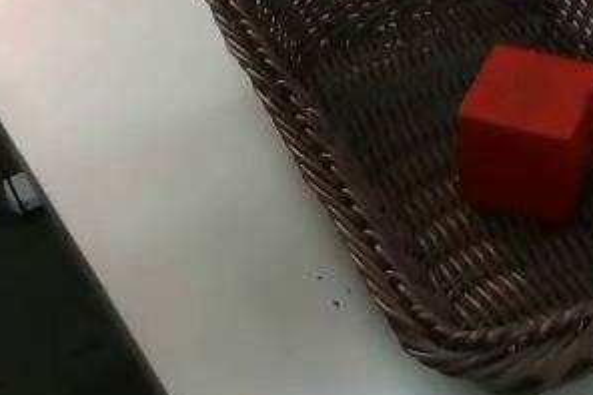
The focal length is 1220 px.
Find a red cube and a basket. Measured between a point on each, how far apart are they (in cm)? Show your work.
Red cube: pixel (533, 105), depth ≈ 50.1 cm
Basket: pixel (359, 15), depth ≈ 62.1 cm
Offset across the image ≈ 9.7 cm
Depth offset = 62.1 - 50.1 = 12.0 cm
Straight-line distance = sqrt(offset across the image^2 + depth offset^2) = sqrt(9.7^2 + 12.0^2) = 15.4 cm
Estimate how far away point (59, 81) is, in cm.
63.1
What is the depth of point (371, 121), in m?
0.581
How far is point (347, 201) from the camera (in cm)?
48.0
